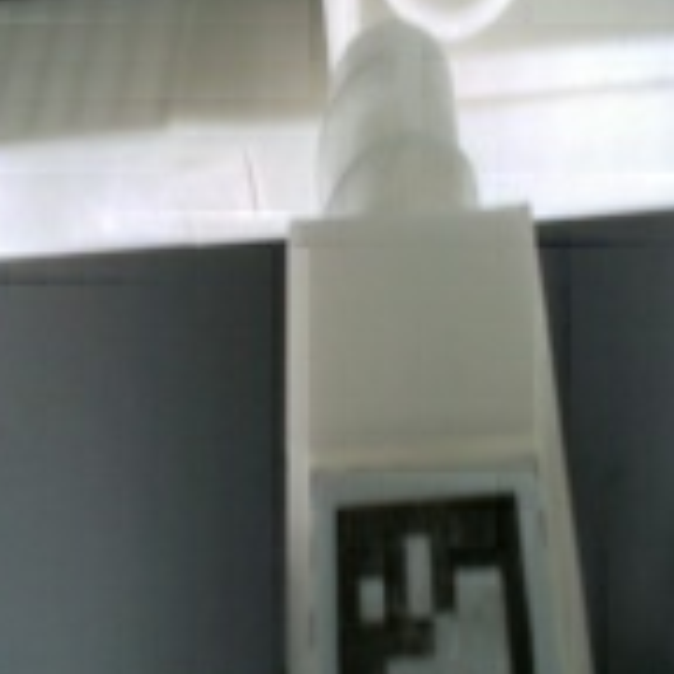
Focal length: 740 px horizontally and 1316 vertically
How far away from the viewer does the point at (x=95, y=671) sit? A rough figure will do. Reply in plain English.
I'd say 0.36 m.
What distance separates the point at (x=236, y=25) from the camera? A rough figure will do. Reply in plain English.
The point at (x=236, y=25) sits about 0.17 m away.
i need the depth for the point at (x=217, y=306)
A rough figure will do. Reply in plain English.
Approximately 0.24 m.
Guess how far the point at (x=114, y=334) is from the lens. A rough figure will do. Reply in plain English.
The camera is 0.25 m from the point at (x=114, y=334).
